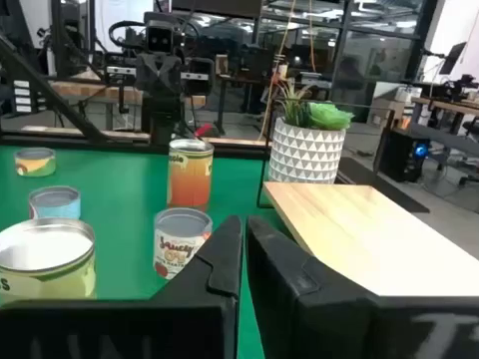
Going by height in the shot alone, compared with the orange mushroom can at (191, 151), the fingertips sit lower.
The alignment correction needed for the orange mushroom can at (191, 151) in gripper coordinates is 0.051 meters to the left and 0.068 meters down.
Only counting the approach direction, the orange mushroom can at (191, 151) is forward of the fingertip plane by 0.351 meters.
